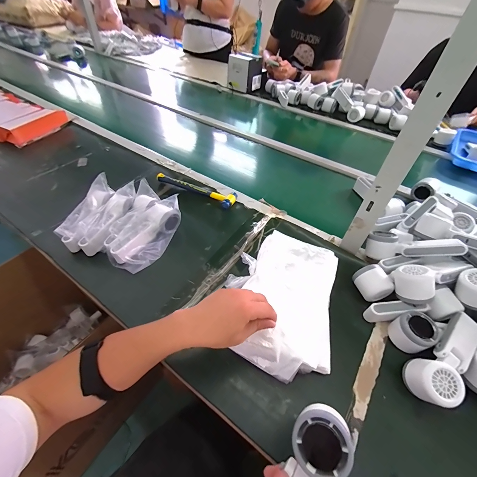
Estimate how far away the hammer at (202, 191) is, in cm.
69.4
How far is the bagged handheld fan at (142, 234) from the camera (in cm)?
55.4
